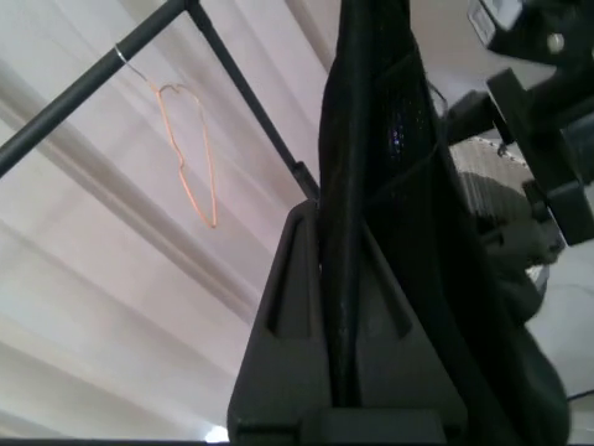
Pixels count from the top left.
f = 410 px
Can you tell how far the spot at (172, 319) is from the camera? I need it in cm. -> about 111 cm
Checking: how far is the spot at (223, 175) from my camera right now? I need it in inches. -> about 46 in
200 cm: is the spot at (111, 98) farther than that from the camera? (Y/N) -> N
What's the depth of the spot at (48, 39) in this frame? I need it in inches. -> about 30 in
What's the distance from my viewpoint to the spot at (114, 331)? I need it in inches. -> about 39 in
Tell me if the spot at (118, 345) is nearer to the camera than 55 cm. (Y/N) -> N
